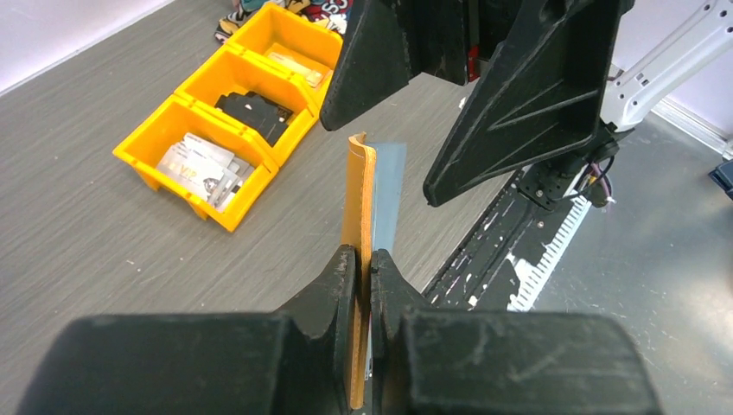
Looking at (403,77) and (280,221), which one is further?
(280,221)

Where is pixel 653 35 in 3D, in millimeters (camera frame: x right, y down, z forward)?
(537, -328, 692)

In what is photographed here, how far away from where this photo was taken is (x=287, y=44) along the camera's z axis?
67.3 cm

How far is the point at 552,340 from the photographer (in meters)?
0.032

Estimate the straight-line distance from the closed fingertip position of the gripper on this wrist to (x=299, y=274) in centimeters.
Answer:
39.7

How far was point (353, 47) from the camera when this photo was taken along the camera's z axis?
0.202 metres

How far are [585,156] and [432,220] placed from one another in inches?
10.20

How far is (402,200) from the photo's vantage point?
59.6 cm

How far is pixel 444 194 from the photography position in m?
0.155

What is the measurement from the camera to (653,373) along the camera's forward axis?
527 millimetres

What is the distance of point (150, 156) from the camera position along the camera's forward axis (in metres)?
0.530

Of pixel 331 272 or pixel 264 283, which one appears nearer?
pixel 331 272

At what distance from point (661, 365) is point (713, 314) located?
13.5 cm

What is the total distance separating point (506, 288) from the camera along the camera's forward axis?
21.79 inches

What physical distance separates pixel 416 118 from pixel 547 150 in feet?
1.691

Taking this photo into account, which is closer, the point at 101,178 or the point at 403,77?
the point at 403,77

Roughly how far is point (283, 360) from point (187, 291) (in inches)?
20.91

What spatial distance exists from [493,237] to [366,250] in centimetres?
50.1

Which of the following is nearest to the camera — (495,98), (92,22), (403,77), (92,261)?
(495,98)

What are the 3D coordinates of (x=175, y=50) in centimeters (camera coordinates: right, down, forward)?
(-34.1, -28.4, 66.0)

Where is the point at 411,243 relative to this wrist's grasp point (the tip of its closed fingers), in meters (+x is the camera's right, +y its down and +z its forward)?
(0.070, 0.033, 0.417)

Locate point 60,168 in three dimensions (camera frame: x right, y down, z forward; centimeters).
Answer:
(-45.6, -6.2, 54.9)

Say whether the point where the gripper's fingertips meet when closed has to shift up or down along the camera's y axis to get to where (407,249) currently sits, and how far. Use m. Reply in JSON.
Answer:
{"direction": "down", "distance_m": 0.042}

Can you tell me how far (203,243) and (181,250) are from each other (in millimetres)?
30

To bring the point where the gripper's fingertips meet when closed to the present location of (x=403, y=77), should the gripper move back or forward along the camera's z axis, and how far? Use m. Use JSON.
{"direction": "forward", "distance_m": 0.083}

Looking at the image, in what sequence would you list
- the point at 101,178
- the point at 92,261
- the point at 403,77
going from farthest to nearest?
the point at 101,178 → the point at 92,261 → the point at 403,77

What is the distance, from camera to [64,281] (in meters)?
0.489
